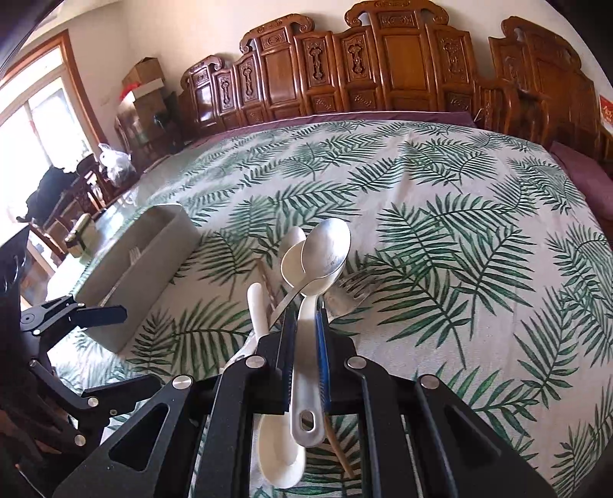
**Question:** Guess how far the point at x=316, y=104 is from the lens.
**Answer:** Maybe 43.0 inches.

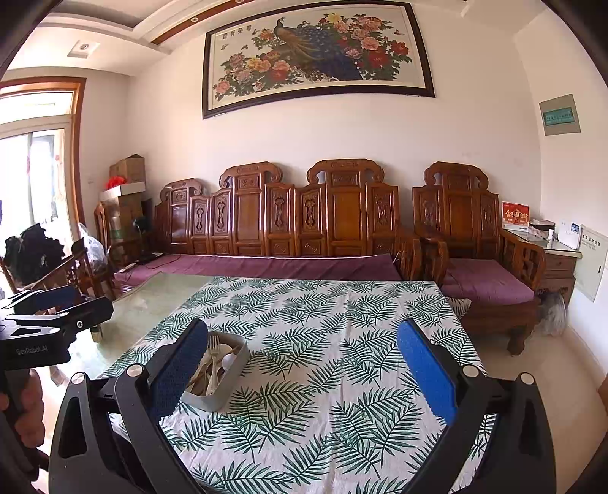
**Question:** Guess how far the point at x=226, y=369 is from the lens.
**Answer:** Maybe 18.8 inches.

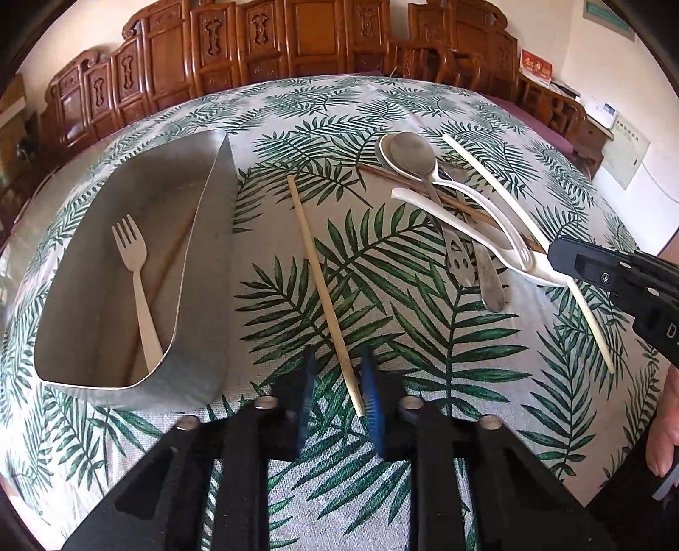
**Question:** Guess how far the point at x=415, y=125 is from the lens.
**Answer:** Maybe 11.7 inches.

